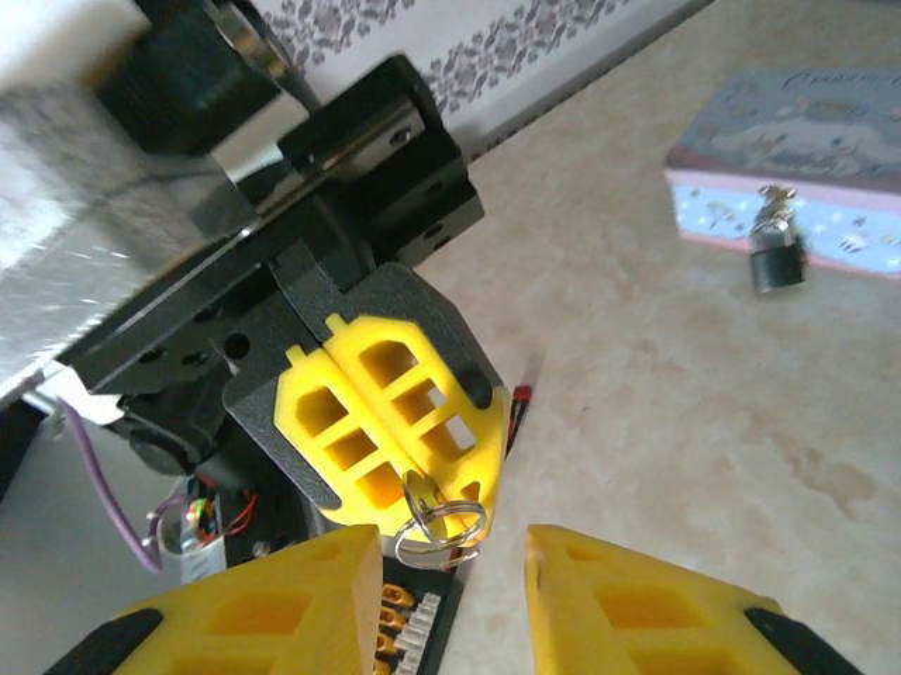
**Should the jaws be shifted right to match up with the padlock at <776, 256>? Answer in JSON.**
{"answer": true}

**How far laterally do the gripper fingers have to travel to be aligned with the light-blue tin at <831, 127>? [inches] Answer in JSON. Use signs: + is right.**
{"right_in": 10.4}

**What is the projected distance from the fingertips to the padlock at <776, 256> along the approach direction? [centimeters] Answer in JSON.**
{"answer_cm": 31.0}

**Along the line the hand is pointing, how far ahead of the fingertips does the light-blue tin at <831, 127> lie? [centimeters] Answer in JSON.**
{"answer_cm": 33.7}

